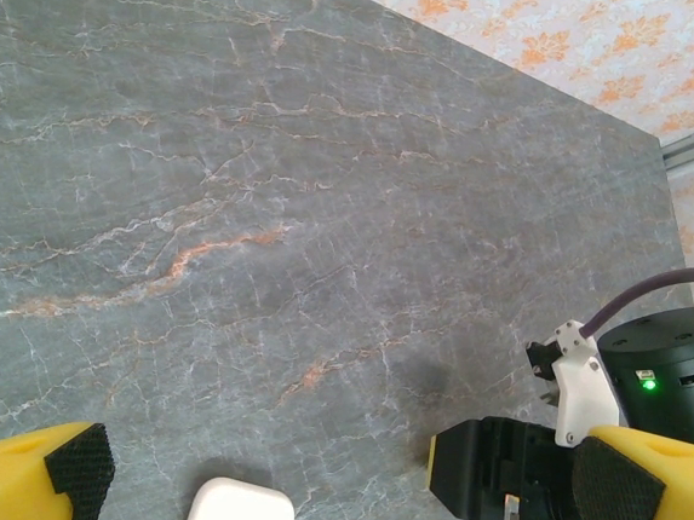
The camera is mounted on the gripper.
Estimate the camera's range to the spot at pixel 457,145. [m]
Estimated at 0.458 m.
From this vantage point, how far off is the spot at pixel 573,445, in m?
About 0.282 m.
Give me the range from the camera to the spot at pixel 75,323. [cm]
The depth is 25.5 cm.
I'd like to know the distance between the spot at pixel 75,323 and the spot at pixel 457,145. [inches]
Around 14.0 in.
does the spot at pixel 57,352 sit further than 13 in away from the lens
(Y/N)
N.
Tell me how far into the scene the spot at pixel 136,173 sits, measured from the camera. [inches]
Approximately 11.5 in.
